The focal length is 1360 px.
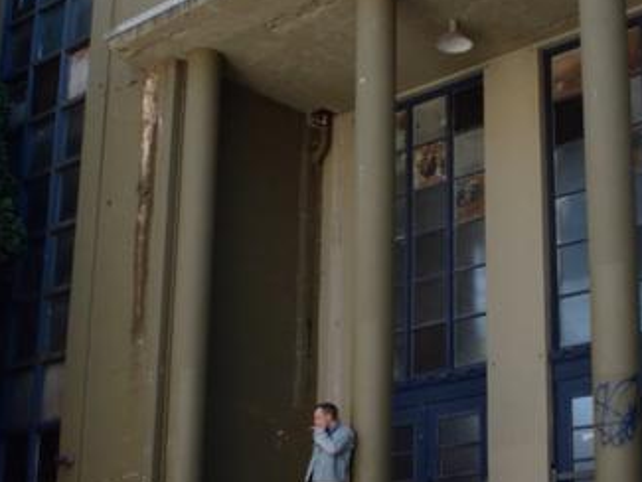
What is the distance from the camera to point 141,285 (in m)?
16.5

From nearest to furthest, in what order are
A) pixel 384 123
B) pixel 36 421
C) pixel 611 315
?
pixel 611 315 → pixel 384 123 → pixel 36 421

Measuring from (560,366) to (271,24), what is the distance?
17.3 feet

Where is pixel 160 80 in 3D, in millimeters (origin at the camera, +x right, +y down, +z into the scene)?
(-2030, -2032, 17306)

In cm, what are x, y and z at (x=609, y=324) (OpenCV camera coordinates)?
(258, 76, 1218)

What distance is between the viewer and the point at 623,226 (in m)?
12.4

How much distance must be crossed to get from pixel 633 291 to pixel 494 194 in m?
4.20

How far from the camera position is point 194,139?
54.5 feet

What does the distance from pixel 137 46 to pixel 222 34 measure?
118 cm

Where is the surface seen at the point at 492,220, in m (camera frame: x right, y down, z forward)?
(2.04, -0.24, 16.19)

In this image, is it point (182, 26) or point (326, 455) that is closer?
point (326, 455)

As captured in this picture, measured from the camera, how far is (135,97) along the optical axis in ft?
57.3

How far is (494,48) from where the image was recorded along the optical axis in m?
16.5

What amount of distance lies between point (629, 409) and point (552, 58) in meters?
5.72

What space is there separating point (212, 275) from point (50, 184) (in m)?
3.27

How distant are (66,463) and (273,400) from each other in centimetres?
266

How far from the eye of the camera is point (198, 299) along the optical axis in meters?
15.9

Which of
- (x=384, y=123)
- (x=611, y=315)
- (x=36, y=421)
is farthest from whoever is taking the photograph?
(x=36, y=421)

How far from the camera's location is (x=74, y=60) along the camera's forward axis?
738 inches

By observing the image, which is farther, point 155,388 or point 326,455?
point 155,388

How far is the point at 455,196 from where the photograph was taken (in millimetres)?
16854

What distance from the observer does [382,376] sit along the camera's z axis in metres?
13.9

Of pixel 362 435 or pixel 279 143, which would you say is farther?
pixel 279 143
